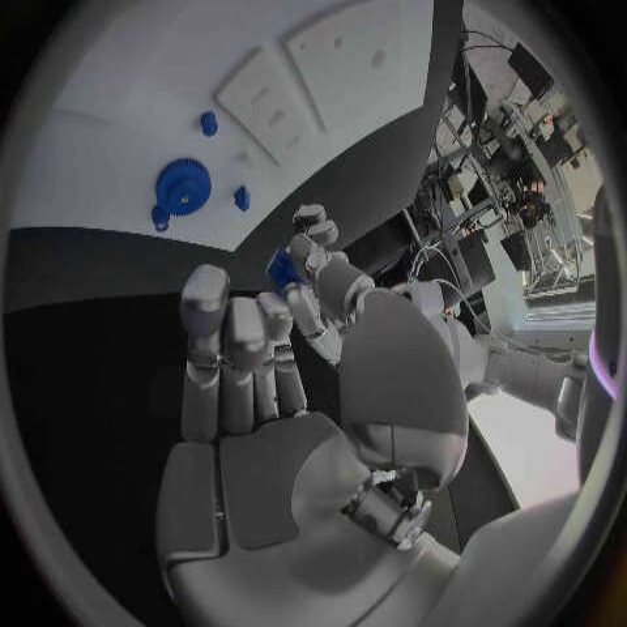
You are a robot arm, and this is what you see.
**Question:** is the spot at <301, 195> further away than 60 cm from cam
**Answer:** no

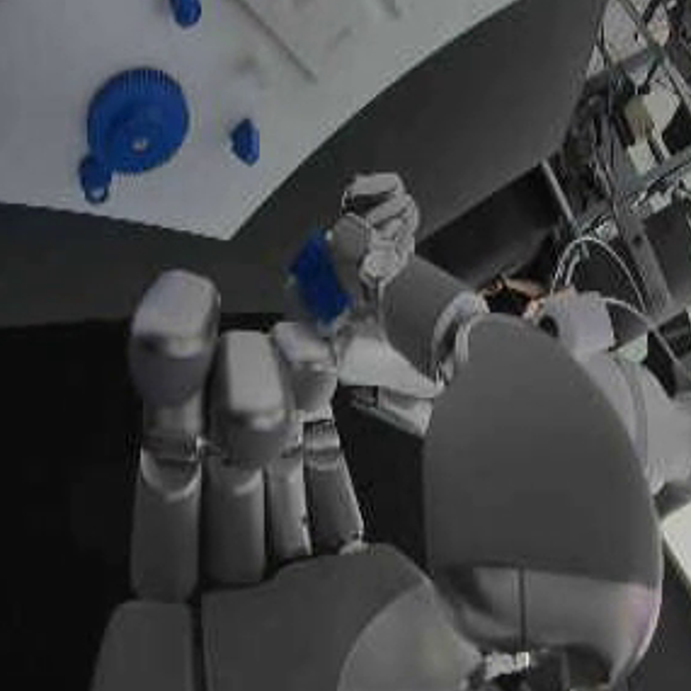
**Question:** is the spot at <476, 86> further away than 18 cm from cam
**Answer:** yes

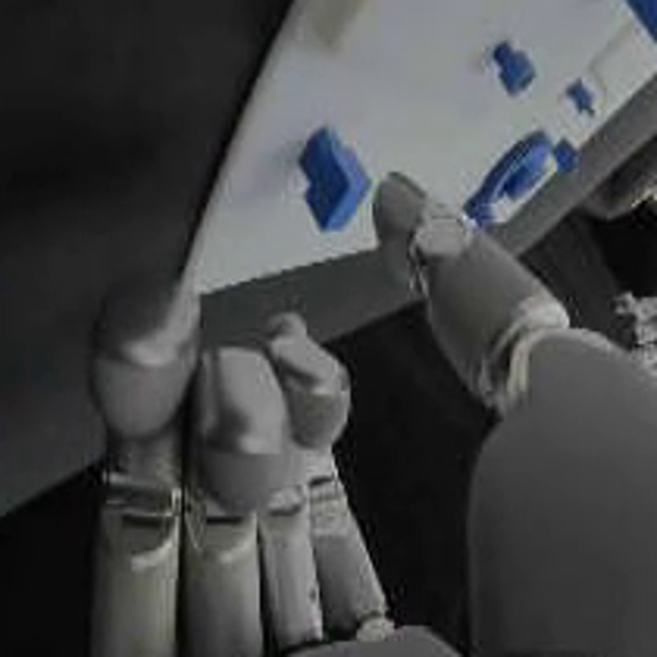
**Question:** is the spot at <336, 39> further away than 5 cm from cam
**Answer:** yes

